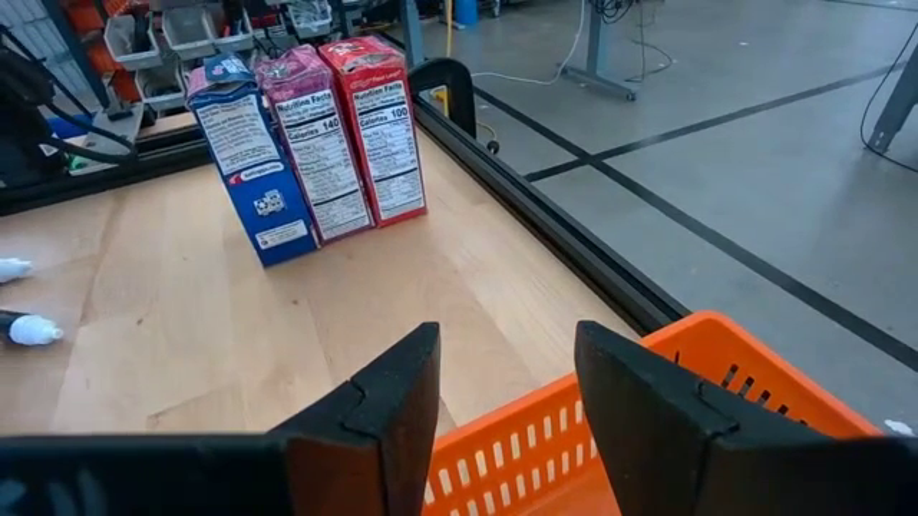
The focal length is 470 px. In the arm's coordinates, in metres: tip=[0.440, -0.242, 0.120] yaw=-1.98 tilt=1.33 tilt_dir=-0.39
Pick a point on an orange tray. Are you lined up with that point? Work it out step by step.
Orange tray: at (514, 463)
Where the gripper would land if lowered straight down: below the picture
Offset right in the picture ~ 0.002 m
Offset up in the picture ~ 0.020 m
Picture right, in the arm's axes = (cos(yaw), sin(yaw)) = (cos(-1.98), sin(-1.98)) = (-0.398, -0.917)
Picture up, in the arm's axes = (-sin(yaw), cos(yaw)) = (0.917, -0.398)
Move = offset right * picture right + offset up * picture up = 0.002 * (-0.398, -0.917) + 0.020 * (0.917, -0.398) = (0.018, -0.010) m
Goal = tip + move = (0.440, -0.242) + (0.018, -0.010) = (0.458, -0.252) m
Length of the move = sqrt(0.018**2 + (-0.010)**2) = 0.021 m
Lined up (within 0.02 m)? 0.021 >= 0.02, so no
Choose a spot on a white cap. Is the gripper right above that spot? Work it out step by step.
White cap: at (33, 330)
Where the gripper would land if lowered straight down: below the picture
Offset right in the picture ~ -0.279 m
Offset up in the picture ~ 0.126 m
Picture right, in the arm's axes = (cos(yaw), sin(yaw)) = (cos(-1.98), sin(-1.98)) = (-0.398, -0.917)
Picture up, in the arm's axes = (-sin(yaw), cos(yaw)) = (0.917, -0.398)
Move = offset right * picture right + offset up * picture up = -0.279 * (-0.398, -0.917) + 0.126 * (0.917, -0.398) = (0.227, 0.206) m
Goal = tip + move = (0.440, -0.242) + (0.227, 0.206) = (0.667, -0.036) m
Length of the move = sqrt(0.227**2 + 0.206**2) = 0.307 m
Lined up (within 0.02 m)? 0.307 >= 0.02, so no
